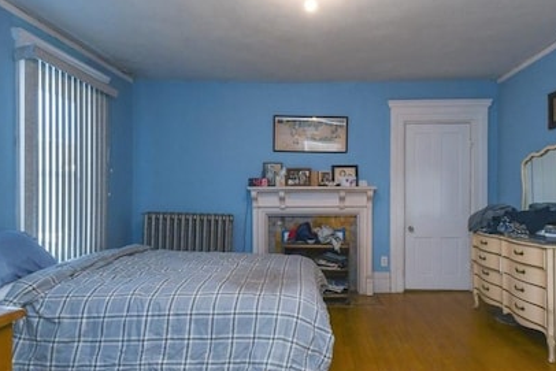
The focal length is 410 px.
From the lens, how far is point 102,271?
8.78ft

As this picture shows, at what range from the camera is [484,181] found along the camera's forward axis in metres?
4.38

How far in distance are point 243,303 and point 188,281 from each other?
1.43ft

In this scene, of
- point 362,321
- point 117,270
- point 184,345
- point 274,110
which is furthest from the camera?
point 274,110

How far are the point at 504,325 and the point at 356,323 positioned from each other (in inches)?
49.4

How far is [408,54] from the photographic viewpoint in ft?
11.9

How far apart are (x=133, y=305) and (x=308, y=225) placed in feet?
8.54

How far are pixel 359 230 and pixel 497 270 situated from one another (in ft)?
5.29

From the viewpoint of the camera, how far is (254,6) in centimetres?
282

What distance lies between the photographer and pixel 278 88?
4.70m

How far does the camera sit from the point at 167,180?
4.80 metres

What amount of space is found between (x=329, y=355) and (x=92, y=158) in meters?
2.83

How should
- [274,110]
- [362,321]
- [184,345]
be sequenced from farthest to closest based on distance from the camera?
1. [274,110]
2. [362,321]
3. [184,345]

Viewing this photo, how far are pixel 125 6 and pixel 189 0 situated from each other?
18.5 inches

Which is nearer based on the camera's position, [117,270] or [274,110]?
[117,270]

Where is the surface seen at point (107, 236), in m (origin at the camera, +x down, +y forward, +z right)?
(0.49, 4.17, -1.61)

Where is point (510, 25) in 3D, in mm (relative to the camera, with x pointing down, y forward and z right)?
(-1198, 2968, 1740)

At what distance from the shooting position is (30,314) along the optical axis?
2.22 meters

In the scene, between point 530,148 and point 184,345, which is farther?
point 530,148

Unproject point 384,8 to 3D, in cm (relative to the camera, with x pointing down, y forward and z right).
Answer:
(-119, 277, 72)

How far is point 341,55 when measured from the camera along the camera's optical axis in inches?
146

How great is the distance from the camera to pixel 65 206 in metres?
3.48
